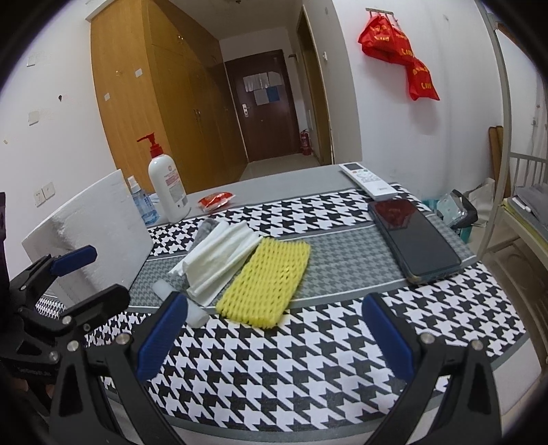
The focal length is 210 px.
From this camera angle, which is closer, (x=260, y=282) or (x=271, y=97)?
(x=260, y=282)

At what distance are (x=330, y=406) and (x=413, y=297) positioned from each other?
12.5 cm

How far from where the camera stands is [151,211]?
17.73 inches

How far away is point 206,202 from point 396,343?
0.41 meters

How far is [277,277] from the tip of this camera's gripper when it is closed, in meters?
0.08

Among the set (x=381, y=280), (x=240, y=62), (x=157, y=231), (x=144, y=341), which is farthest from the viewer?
(x=240, y=62)

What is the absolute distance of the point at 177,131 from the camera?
136.4 cm

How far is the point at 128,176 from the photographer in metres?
1.38

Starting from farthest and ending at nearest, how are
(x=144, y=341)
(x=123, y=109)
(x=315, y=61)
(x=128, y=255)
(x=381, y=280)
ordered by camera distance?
(x=315, y=61) > (x=123, y=109) > (x=128, y=255) > (x=381, y=280) > (x=144, y=341)

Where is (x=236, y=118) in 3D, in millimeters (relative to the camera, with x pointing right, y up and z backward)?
(-667, 2033, -3308)

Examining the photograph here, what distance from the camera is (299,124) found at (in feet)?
11.02

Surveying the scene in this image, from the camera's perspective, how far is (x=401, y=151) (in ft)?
3.67

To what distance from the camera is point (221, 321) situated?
0.635ft

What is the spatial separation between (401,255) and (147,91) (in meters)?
1.66

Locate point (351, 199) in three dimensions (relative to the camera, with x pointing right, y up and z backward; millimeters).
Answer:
(134, 59, -346)

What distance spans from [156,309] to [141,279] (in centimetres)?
8.5

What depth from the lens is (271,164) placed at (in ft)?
11.16

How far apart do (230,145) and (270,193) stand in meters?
2.71

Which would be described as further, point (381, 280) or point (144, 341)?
point (381, 280)

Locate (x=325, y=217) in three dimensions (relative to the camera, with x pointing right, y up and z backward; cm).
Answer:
(7.8, 2.3, -31.3)

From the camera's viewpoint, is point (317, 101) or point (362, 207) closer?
point (362, 207)

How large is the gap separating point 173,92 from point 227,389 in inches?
74.05

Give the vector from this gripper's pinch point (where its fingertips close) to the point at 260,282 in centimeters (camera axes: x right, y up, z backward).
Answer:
(-1.5, -1.5, -8.3)

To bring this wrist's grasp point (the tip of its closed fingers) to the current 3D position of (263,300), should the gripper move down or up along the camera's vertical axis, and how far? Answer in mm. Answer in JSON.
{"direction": "down", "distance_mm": 26}

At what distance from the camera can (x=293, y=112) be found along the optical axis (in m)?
3.24

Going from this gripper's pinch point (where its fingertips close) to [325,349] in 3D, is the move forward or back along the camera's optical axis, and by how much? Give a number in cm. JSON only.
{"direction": "forward", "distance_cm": 2.0}

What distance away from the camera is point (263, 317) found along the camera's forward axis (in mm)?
170
